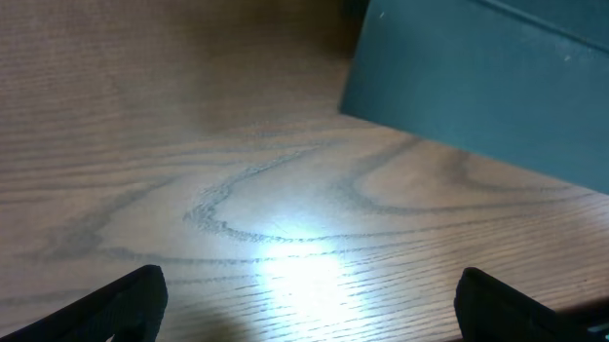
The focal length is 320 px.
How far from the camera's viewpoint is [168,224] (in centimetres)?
23.9

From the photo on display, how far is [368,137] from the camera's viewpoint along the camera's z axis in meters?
0.25

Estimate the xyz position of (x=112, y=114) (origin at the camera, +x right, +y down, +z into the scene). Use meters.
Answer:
(-0.135, -0.040, 0.222)

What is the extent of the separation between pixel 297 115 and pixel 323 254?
0.11 metres

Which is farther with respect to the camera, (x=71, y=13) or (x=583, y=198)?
(x=583, y=198)

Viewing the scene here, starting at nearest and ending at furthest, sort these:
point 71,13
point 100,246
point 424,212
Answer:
1. point 71,13
2. point 100,246
3. point 424,212

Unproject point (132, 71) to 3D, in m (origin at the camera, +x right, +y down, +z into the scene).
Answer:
(-0.120, -0.069, 0.220)

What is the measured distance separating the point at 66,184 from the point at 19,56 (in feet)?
0.29

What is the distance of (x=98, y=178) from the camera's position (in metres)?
0.23

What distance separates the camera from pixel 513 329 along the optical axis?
0.07 m

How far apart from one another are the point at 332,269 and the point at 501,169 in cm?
16.7

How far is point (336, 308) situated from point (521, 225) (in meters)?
0.18

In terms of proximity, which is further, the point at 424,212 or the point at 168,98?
the point at 424,212

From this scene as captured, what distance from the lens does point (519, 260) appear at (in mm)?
284

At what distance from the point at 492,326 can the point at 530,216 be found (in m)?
0.26

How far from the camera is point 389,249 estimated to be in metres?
0.27

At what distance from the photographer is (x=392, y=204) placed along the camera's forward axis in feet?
0.85

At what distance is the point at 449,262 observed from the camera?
27.5 centimetres

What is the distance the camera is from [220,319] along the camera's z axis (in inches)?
10.09

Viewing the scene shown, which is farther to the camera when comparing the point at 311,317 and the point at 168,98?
the point at 311,317

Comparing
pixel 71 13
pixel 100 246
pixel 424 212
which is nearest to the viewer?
pixel 71 13

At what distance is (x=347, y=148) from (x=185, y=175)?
0.12 meters

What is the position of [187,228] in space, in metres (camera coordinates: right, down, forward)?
(-0.089, 0.044, 0.241)
